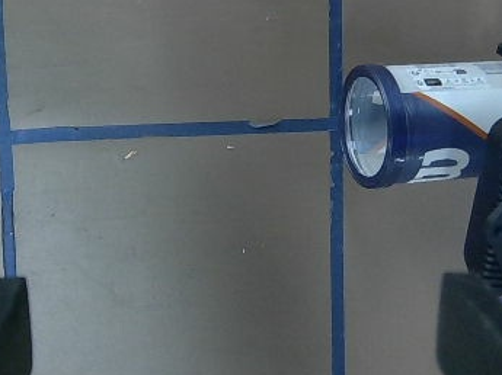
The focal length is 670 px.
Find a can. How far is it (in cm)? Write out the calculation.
Position in the image: (416, 125)
Endpoints: (437, 65), (441, 180)
Span in the image = √((441 − 437)² + (180 − 65)²) = 115 px
Physical span ≈ 6.2 cm
Depth = focal length × physical span / span in the image = 670 × 6.2 / 115 = 36.1 cm
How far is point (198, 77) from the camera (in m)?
0.483
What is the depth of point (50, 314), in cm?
48.5
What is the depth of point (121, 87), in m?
0.479
